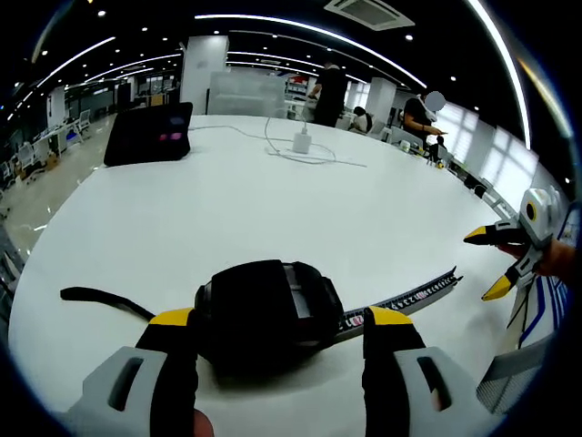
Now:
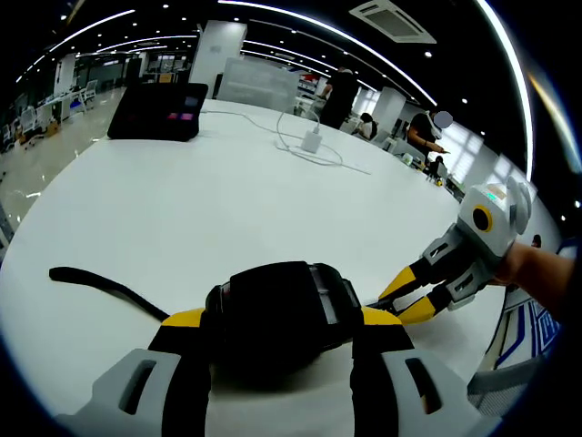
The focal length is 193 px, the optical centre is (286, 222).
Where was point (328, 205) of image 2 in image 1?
[321, 203]
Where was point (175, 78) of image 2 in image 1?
[166, 98]
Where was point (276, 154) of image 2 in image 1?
[267, 160]
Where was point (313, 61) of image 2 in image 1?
[298, 62]
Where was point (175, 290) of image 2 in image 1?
[173, 299]
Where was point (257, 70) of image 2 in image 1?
[245, 79]
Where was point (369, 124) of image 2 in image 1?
[363, 117]
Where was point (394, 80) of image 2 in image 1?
[381, 69]
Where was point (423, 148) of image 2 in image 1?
[420, 133]
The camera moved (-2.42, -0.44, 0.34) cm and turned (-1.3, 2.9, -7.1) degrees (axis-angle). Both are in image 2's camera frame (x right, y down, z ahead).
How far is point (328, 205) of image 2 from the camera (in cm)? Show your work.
Match in image 1: (321, 203)
Lens distortion: small
Without the rotation = (321, 203) rotated by (1.3, -2.9, 7.1) degrees = (313, 203)
Parallax in x = 313 − 328 = -15 px
Pixels from centre = 313 − 286 = 27 px
Depth = (focal length × move right − pixels from centre × move ahead) / parallax = (193 × (-2.42) − 27 × 0.34) / (-15) = (-467.06 − 9.18) / (-15) = -476.24 / (-15) = 31.7 cm
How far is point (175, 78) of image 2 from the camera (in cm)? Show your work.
Match in image 1: (166, 98)
Lens distortion: too large to triangulate
Depth ≈ 307.6 cm
